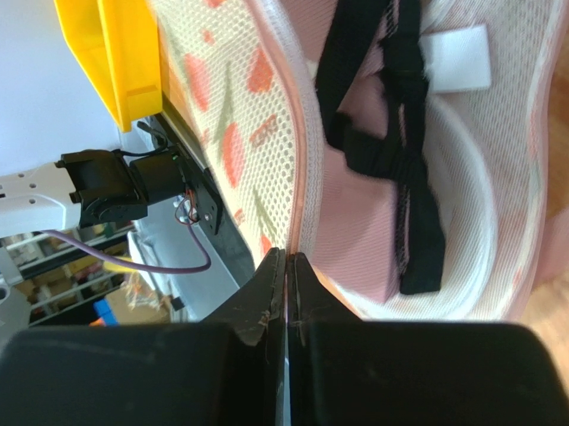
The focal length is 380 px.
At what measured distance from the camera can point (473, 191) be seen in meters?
0.162

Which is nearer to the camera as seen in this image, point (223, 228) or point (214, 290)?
point (223, 228)

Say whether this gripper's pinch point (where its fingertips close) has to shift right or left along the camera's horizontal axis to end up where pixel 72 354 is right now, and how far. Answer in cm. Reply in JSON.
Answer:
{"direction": "left", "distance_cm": 2.0}

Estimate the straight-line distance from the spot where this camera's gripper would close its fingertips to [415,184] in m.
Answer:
0.067

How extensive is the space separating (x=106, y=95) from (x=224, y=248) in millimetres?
269

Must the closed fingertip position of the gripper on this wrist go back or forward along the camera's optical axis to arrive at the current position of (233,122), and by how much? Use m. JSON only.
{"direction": "forward", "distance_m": 0.020}

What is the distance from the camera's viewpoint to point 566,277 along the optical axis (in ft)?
0.548

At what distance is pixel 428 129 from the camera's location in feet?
0.553

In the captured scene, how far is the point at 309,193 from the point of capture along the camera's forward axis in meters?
0.142

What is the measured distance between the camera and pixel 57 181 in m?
0.413

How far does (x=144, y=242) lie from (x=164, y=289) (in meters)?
0.131

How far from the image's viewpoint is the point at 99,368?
0.106 ft

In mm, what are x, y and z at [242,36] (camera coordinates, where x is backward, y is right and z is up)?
(-150, -17, 70)

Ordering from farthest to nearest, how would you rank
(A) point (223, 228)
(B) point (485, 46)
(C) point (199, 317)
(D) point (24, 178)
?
(C) point (199, 317)
(A) point (223, 228)
(D) point (24, 178)
(B) point (485, 46)

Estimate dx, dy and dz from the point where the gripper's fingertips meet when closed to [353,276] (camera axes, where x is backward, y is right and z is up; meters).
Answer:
(-0.052, 0.035, -0.017)

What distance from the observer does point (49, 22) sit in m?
0.578

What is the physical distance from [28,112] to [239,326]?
0.726m

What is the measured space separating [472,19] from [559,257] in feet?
0.358

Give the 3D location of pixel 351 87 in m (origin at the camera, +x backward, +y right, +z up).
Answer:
(-0.172, 0.030, 0.057)

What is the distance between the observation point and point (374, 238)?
190 millimetres

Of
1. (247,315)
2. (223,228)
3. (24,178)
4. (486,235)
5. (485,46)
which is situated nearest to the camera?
(247,315)

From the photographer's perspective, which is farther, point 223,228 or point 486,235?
point 223,228

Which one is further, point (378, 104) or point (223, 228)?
point (223, 228)

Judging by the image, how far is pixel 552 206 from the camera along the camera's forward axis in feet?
0.529

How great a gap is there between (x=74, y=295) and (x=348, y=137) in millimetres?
4884

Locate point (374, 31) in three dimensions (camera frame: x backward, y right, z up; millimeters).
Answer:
(-153, 36, 74)

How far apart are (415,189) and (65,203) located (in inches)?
14.71
